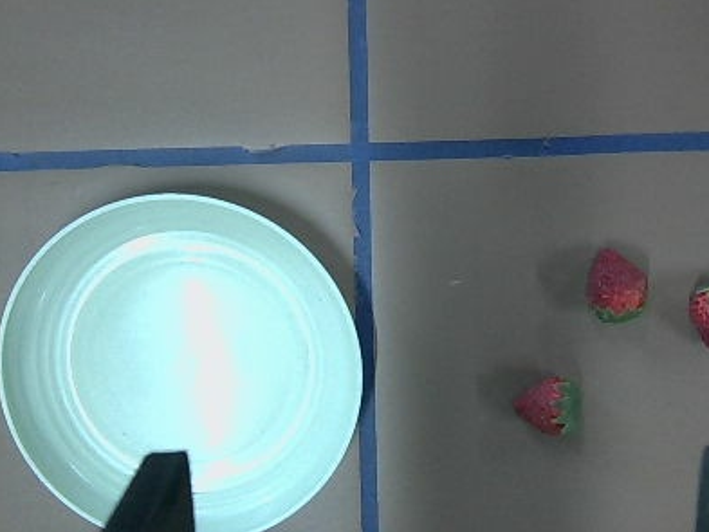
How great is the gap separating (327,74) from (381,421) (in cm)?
19.4

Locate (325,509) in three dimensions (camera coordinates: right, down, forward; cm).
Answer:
(-1.7, 14.1, 49.1)

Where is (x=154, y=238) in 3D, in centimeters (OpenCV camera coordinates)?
(-10.7, -1.5, 45.7)

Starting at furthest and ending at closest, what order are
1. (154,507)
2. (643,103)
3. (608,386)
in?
(608,386) > (643,103) > (154,507)

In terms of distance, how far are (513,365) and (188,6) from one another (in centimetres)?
26.0

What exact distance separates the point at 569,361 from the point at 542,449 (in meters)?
0.05

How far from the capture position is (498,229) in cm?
45.5

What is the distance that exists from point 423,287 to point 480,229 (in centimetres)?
4.5

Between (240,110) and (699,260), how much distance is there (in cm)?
26.0

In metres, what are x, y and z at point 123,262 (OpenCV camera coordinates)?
(-0.125, -0.002, 0.461)

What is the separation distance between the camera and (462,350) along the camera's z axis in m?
0.47

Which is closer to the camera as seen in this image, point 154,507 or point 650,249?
point 154,507

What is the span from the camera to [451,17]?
1.426ft

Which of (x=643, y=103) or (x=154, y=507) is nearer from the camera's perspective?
(x=154, y=507)

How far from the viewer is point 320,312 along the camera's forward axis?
456 millimetres

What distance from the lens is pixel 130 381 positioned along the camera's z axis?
18.73 inches

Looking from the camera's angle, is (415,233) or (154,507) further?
(415,233)

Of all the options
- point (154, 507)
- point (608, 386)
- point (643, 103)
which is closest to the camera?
point (154, 507)

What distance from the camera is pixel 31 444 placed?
0.47 m

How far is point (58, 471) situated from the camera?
476 millimetres

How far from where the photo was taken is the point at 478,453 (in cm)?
48.0

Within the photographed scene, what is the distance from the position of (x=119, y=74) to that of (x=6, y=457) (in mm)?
229

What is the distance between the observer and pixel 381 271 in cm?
46.3
